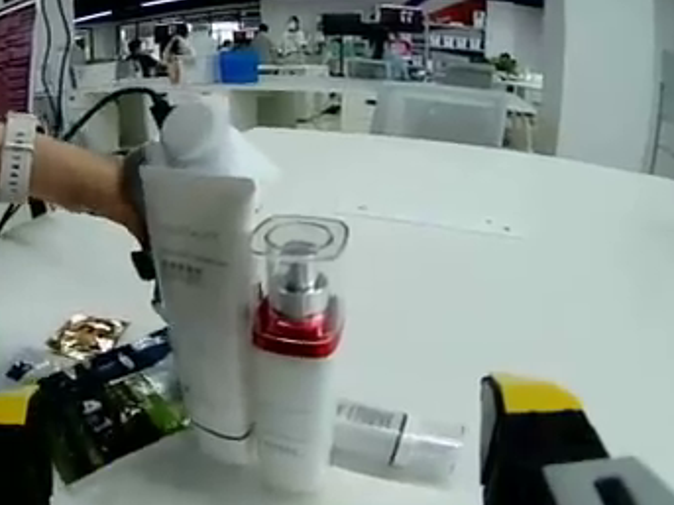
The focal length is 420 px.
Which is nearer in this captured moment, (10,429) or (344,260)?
(10,429)

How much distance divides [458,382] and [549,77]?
273.2cm

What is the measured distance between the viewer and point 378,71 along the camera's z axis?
3228 millimetres

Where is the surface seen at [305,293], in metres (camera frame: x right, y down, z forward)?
(-0.012, 0.017, 0.165)

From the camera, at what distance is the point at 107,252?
0.469 m

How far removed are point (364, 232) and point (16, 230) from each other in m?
0.531

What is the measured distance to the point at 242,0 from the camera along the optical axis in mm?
4555

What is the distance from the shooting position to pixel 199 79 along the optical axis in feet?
9.014

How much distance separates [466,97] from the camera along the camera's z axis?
121.3cm

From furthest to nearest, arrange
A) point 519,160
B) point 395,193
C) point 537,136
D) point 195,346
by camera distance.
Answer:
1. point 537,136
2. point 519,160
3. point 395,193
4. point 195,346

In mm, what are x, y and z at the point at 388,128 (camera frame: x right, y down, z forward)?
(177, -404, 1326)

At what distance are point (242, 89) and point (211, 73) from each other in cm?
44.6

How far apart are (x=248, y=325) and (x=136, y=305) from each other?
0.830 ft

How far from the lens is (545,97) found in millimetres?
2457

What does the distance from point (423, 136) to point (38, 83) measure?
1.102 m

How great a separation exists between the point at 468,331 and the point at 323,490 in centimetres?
20.7

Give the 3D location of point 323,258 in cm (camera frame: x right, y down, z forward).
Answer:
(-0.5, 0.2, 15.6)

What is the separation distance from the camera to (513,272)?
469 mm

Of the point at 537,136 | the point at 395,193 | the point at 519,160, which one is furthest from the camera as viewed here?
the point at 537,136

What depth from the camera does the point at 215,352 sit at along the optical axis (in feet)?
0.625

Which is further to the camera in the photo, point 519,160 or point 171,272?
point 519,160

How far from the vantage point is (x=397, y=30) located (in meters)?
3.979
